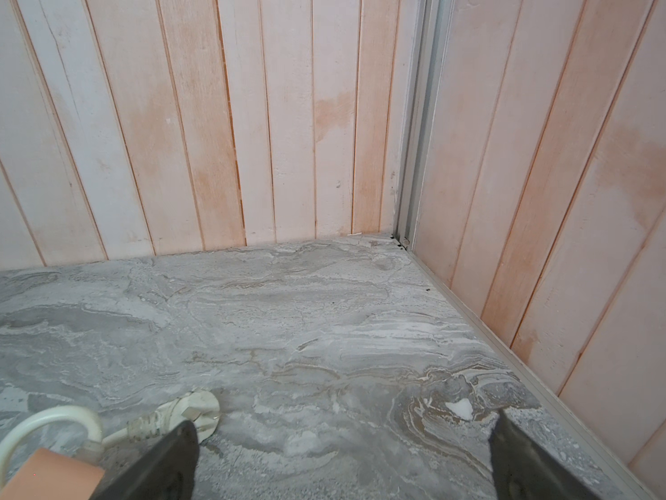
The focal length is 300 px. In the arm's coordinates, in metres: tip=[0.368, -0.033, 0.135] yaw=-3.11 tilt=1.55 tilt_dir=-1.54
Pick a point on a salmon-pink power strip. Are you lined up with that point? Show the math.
Salmon-pink power strip: pixel (41, 495)
Spot straight below the gripper: below the picture
Gap right in the picture ≈ -0.132 m
Gap up in the picture ≈ 0.010 m
Picture right, in the arm's axes = (cos(yaw), sin(yaw)) = (cos(-3.11), sin(-3.11)) = (-1.000, -0.032)
Picture up, in the arm's axes = (-sin(yaw), cos(yaw)) = (0.032, -1.000)
Move = gap right * picture right + gap up * picture up = -0.132 * (-1.000, -0.032) + 0.010 * (0.032, -1.000) = (0.132, -0.006) m
Target = tip + move = (0.368, -0.033) + (0.132, -0.006) = (0.500, -0.039) m
Length of the move = sqrt(0.132^2 + (-0.006)^2) = 0.132 m
Lined up (within 0.02 m)? 0.132 >= 0.02, so no
